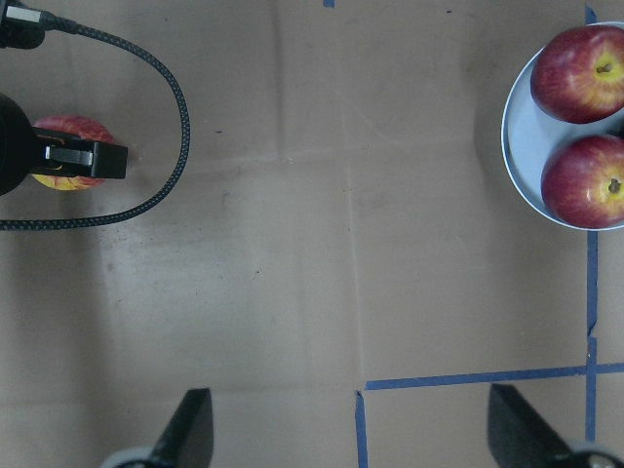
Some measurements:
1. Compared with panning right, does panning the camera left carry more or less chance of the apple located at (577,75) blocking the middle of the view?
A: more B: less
B
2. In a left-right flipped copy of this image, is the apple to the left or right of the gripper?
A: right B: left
B
